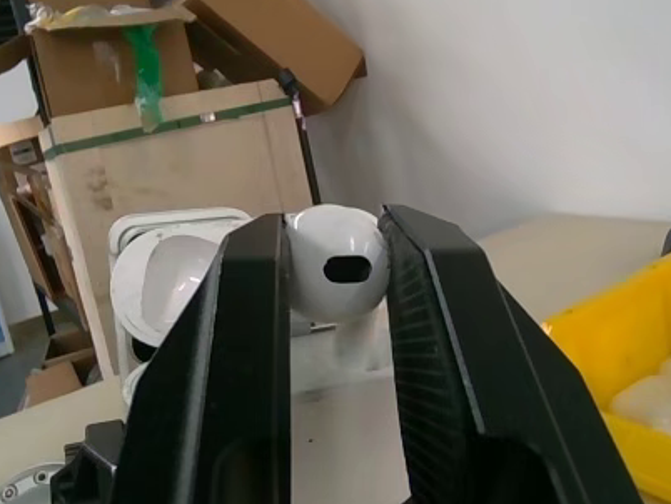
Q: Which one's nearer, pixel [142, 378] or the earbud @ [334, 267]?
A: Pixel [142, 378] is in front.
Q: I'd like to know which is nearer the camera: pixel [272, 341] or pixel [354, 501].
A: It's pixel [272, 341].
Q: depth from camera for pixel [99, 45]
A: Somewhere near 94.3 centimetres.
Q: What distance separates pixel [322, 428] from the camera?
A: About 11.1 centimetres from the camera.
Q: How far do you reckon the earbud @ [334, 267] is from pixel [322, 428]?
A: I get 3.1 centimetres.
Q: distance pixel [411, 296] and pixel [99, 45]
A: Looks like 98.7 centimetres.
